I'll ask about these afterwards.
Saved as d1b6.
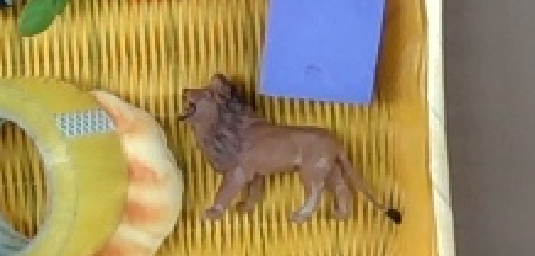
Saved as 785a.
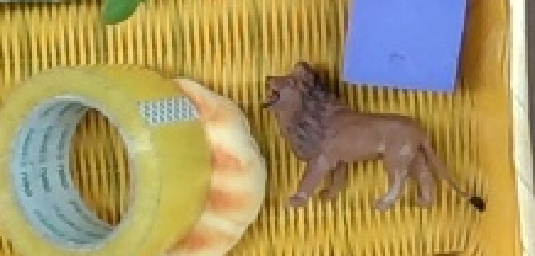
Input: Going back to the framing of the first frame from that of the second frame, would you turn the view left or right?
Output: Right
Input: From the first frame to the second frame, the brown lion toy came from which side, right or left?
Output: Left
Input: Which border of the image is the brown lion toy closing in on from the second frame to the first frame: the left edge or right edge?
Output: Left edge
